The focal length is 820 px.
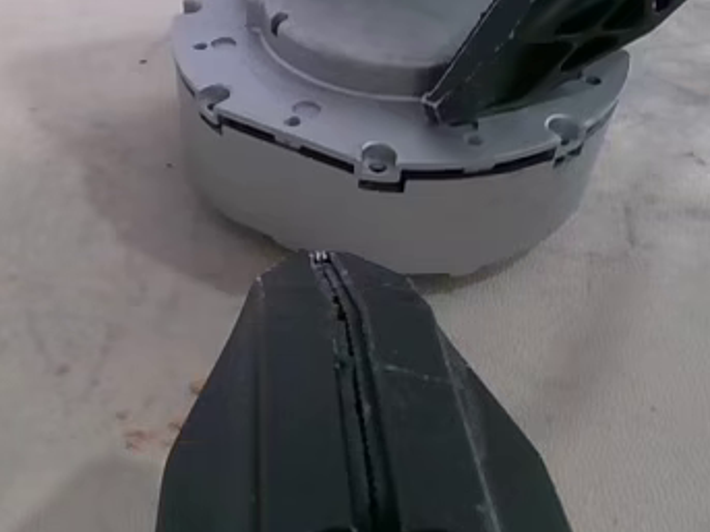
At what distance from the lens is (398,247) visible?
0.144m

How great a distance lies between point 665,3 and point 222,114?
77 millimetres

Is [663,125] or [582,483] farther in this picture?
[663,125]

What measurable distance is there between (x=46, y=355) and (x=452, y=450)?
3.63 inches

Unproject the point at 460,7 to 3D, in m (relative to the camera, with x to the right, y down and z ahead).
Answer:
(0.019, -0.048, 0.151)

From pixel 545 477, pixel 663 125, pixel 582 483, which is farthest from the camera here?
pixel 663 125

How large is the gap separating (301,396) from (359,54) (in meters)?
0.087

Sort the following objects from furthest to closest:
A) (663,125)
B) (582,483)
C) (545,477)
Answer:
(663,125)
(582,483)
(545,477)

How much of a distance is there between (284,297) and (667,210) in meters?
0.129

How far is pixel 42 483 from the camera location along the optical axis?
0.385ft

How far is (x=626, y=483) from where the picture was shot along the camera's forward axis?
0.439ft

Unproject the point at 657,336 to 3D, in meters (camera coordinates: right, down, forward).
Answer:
(0.054, 0.013, 0.157)

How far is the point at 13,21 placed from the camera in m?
0.205

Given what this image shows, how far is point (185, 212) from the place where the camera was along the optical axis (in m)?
0.162

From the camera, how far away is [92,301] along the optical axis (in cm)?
14.3

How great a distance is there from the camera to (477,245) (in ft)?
0.481

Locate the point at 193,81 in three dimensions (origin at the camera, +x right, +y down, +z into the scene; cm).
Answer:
(-2.8, -3.2, 13.9)

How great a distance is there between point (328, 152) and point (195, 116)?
27 millimetres

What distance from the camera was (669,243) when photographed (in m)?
0.176

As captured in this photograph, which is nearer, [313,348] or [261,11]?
[313,348]

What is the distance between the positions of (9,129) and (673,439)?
0.145 m

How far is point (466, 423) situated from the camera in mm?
66
